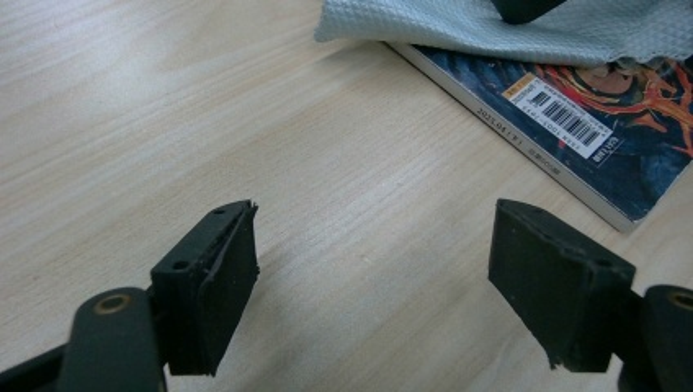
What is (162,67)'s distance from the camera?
151mm

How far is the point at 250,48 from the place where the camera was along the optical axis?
6.22 inches

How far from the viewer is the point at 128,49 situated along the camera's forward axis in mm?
155

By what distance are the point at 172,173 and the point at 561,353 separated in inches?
4.95

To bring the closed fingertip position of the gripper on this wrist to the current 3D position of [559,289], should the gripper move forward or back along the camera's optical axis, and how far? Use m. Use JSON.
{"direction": "back", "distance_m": 0.046}

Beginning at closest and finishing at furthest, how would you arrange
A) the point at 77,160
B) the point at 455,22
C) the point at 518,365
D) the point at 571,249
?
the point at 571,249, the point at 518,365, the point at 77,160, the point at 455,22

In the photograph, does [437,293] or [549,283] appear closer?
[549,283]

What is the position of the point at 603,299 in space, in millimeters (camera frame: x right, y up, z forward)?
(45, -18, 61)

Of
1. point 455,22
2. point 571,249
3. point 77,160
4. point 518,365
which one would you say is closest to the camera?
point 571,249

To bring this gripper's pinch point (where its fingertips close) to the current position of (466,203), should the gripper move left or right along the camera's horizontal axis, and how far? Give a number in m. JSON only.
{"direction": "right", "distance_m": 0.033}

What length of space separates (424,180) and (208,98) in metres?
0.092

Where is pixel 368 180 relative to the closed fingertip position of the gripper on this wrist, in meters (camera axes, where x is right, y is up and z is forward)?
(-0.002, 0.013, 0.016)

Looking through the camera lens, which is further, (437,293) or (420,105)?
(420,105)

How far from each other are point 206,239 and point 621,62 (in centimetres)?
17.7

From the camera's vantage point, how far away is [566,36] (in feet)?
0.501

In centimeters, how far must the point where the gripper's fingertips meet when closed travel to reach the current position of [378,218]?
0.9

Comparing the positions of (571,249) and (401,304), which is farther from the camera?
(401,304)

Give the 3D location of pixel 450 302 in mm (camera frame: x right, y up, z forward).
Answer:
(32, -33, 111)

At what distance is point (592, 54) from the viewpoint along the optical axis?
5.74 inches

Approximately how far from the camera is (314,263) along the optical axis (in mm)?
115

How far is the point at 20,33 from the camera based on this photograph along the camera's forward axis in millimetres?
156

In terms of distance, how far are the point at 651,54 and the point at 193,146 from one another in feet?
0.636

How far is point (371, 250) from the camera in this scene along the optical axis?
0.385ft

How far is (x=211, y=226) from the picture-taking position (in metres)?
0.077

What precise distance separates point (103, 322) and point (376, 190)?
0.090 metres

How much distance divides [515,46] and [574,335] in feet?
0.396

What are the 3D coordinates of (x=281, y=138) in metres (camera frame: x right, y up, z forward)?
(-0.025, 0.023, 0.137)
